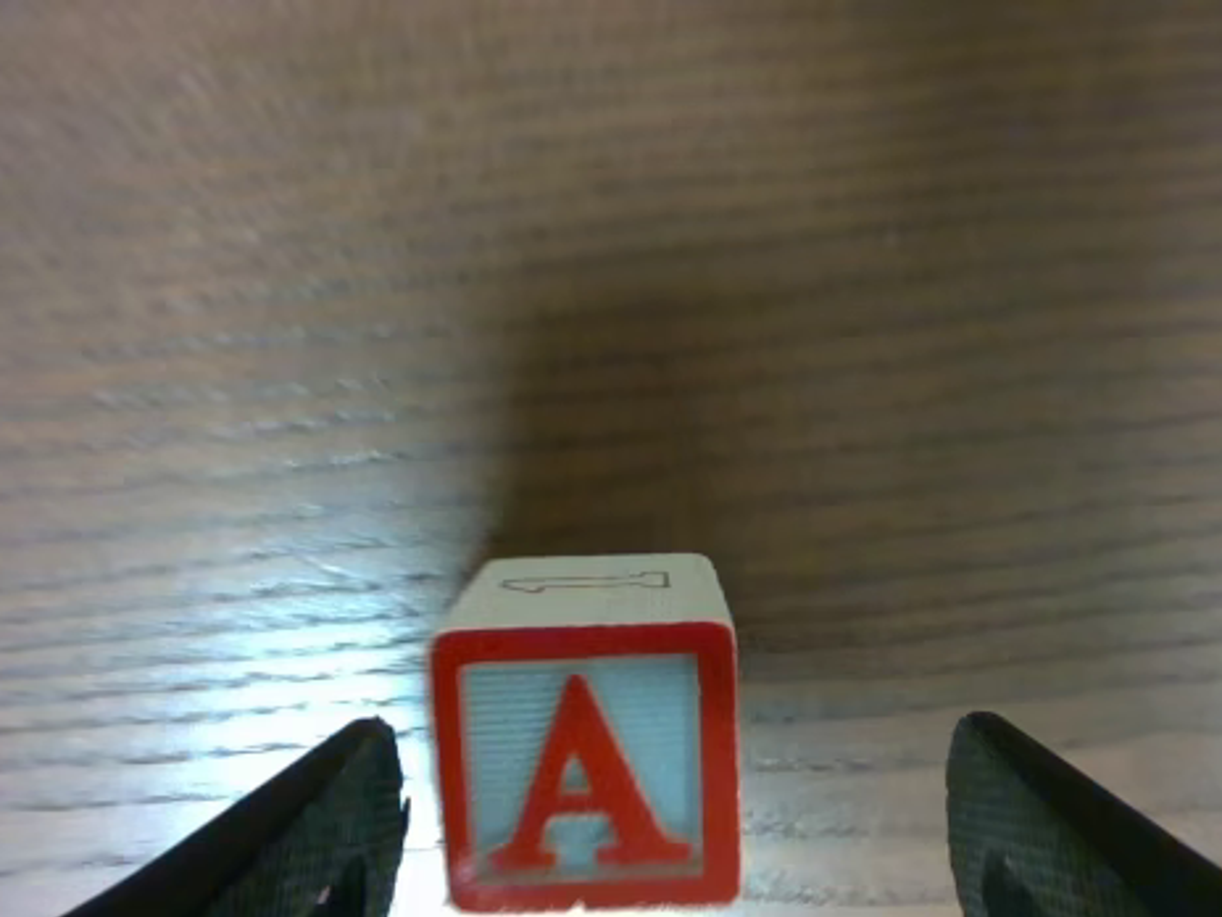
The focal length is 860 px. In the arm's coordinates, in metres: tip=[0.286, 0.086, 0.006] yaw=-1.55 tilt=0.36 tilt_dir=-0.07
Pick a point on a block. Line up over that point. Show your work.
Block: at (585, 641)
Spot straight below the gripper: (662, 783)
Offset right in the image ~ -0.008 m
Offset up in the image ~ 0.019 m
Image right, in the arm's axes = (cos(yaw), sin(yaw)) = (cos(-1.55), sin(-1.55)) = (0.021, -1.000)
Image up, in the arm's axes = (-sin(yaw), cos(yaw)) = (1.000, 0.021)
Move = offset right * image right + offset up * image up = -0.008 * (0.021, -1.000) + 0.019 * (1.000, 0.021) = (0.019, 0.008) m
Goal = tip + move = (0.286, 0.086) + (0.019, 0.008) = (0.305, 0.094) m
Distance to move = sqrt(0.019**2 + 0.008**2) = 0.021 m
Lined up already (within 0.02 m)? 0.021 >= 0.02, so no
